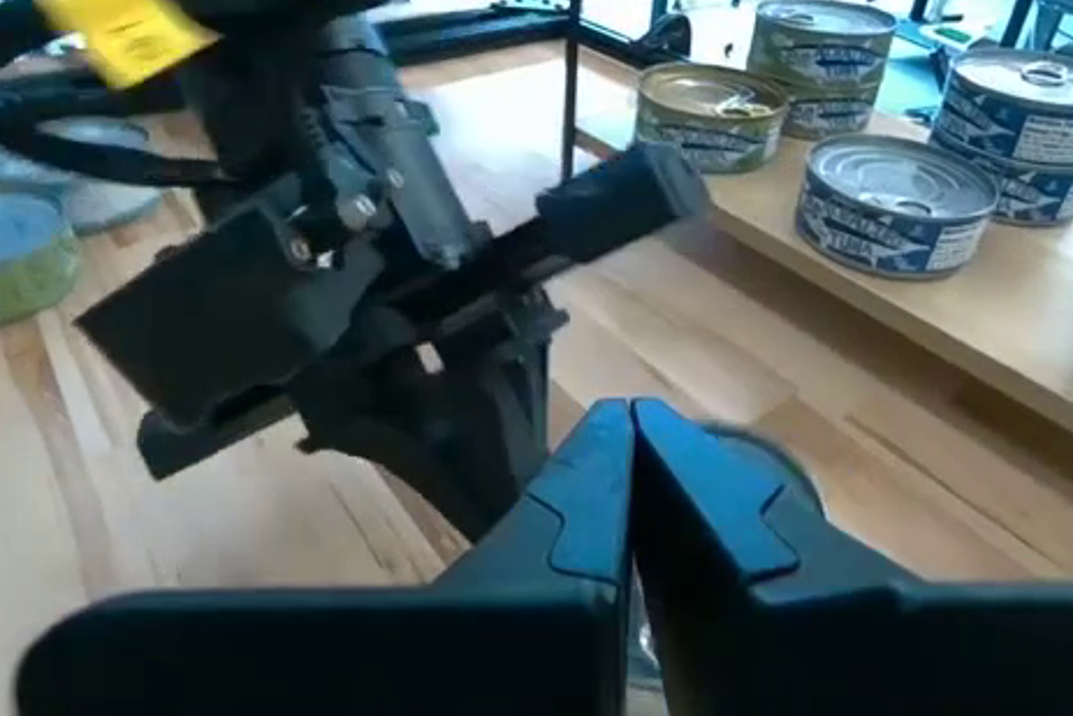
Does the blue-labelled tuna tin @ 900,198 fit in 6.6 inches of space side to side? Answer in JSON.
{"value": true}

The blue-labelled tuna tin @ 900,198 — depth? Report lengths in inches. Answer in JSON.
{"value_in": 13}

